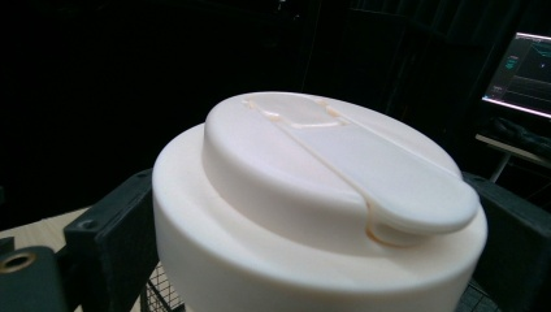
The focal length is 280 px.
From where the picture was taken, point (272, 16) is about 1341 millimetres away.
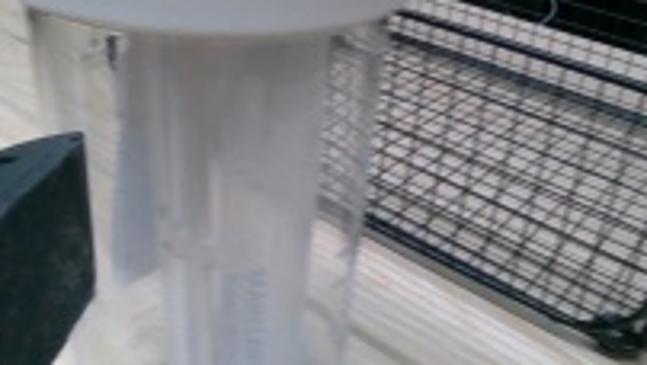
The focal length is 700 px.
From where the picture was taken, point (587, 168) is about 365 millimetres away.
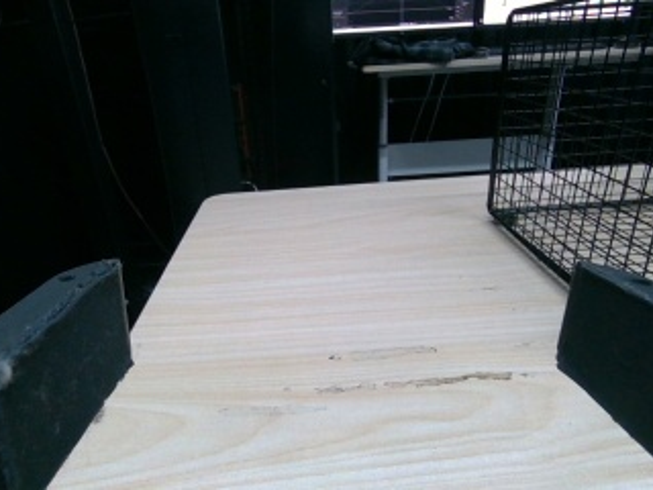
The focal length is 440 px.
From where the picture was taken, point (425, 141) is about 2069 millimetres away.
